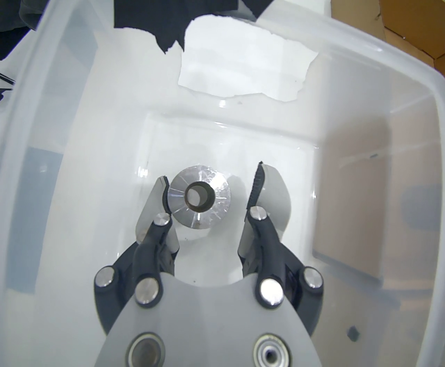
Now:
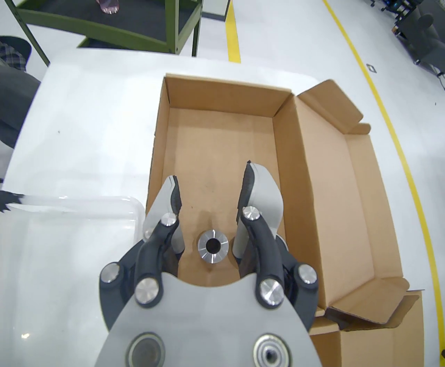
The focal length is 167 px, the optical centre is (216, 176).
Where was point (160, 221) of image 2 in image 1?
on the gripper
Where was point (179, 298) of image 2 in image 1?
on the gripper
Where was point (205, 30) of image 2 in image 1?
out of view
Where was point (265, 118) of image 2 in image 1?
[428, 57]
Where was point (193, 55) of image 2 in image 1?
out of view
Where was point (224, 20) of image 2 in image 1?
out of view
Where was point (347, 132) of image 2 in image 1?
out of view
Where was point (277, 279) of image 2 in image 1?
on the gripper
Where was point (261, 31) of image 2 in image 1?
out of view
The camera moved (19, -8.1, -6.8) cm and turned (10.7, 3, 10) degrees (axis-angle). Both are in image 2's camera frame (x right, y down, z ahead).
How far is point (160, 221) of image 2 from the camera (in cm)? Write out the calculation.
In image 1: it moves with the camera, so can't triangulate
Depth by eye ~ 8.8 cm
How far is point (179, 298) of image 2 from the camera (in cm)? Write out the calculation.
In image 1: it moves with the camera, so can't triangulate
Depth by eye ~ 5.6 cm
